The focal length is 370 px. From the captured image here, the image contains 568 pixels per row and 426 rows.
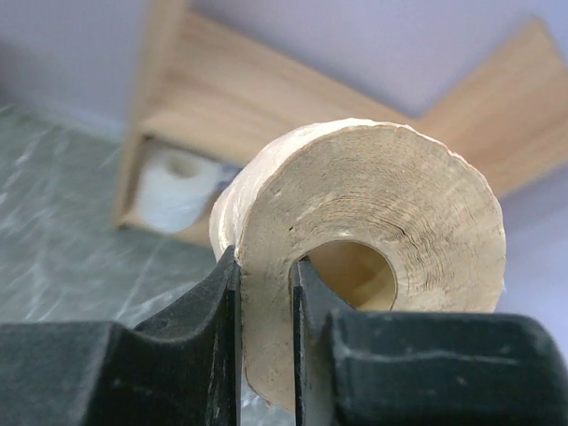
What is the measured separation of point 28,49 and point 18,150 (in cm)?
15.0

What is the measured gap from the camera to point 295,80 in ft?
1.614

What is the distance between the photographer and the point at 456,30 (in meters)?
0.464

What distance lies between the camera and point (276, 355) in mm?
131

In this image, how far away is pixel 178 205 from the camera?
483mm

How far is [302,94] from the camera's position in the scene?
48.5 centimetres

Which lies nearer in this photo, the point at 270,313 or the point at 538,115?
the point at 270,313

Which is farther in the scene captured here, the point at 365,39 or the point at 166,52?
the point at 365,39

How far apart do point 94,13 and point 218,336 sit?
0.550m

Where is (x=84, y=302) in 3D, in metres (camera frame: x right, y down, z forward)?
(-0.277, 0.124, 0.508)

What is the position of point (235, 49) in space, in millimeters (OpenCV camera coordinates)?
(-61, -209, 468)

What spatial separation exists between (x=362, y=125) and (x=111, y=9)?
491 millimetres

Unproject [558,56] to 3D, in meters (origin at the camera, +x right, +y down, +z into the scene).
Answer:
(0.294, -0.168, 0.386)

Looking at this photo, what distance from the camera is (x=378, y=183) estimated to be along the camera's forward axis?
127 millimetres

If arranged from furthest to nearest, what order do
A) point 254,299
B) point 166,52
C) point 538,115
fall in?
point 538,115 → point 166,52 → point 254,299

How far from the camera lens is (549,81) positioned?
0.386 m

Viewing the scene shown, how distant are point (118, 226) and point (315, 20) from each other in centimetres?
40.3

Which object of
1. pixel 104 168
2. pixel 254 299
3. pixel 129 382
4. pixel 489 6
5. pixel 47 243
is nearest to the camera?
pixel 129 382

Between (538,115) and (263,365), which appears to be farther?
(538,115)

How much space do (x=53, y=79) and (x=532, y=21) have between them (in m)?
0.676

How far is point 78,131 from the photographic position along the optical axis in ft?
2.033

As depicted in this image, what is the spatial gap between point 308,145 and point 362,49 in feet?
1.462

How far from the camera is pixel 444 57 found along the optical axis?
1.630 feet
